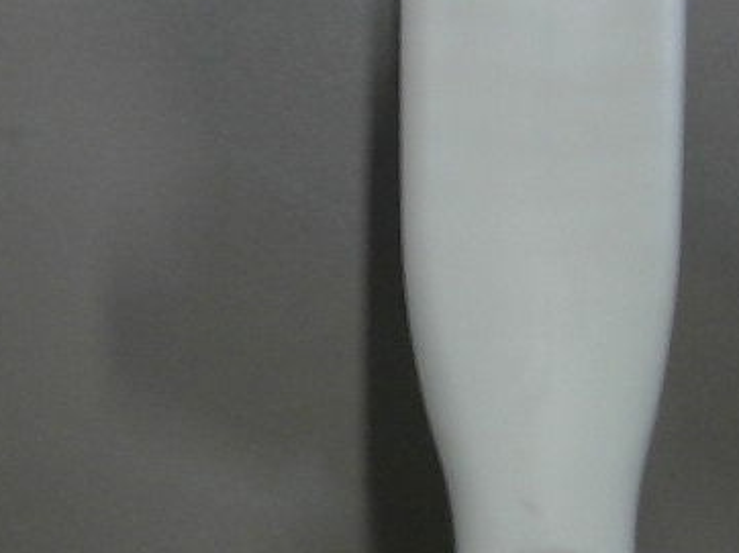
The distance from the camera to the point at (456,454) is 126 mm.
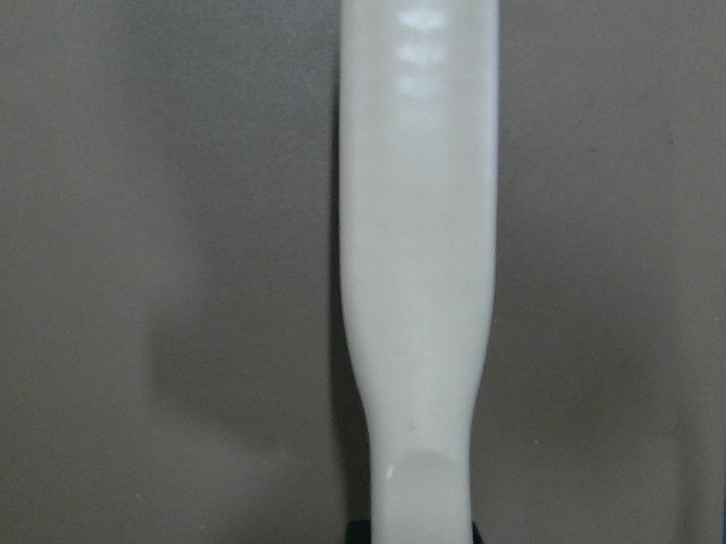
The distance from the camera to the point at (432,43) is 122 mm.
